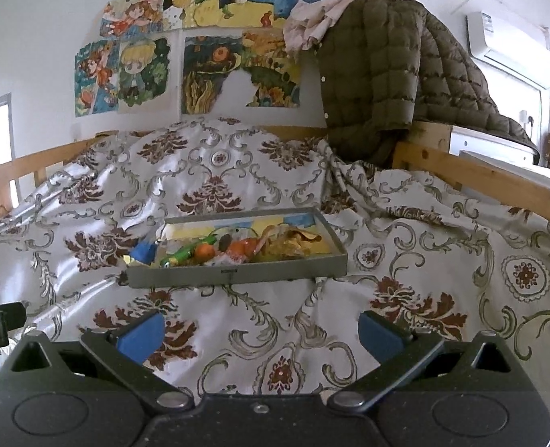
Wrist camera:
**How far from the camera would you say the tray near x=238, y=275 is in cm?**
44.7 centimeters

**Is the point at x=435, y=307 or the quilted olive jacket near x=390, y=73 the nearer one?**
the point at x=435, y=307

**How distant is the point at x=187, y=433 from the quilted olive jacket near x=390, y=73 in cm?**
93.4 centimeters

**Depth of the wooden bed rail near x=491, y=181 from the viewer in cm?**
46.5 centimeters

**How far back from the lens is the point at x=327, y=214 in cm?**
72.7 centimeters

